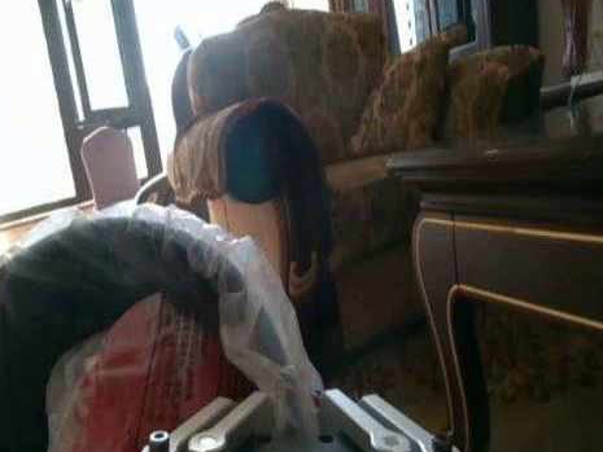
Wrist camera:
distance the spot at (18, 87) and the spot at (183, 249)
(Unit: m) Leave out the unit. -> 3.74
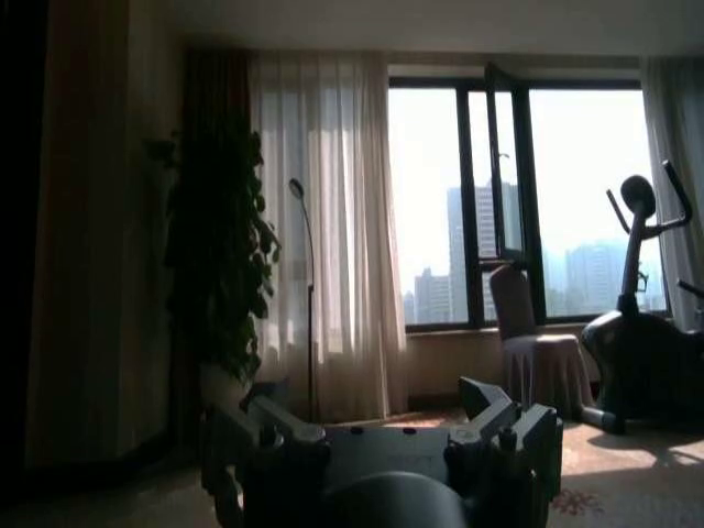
distance the spot at (528, 25) and the spot at (90, 145)
(Unit: m) Leave out the unit. -> 3.17
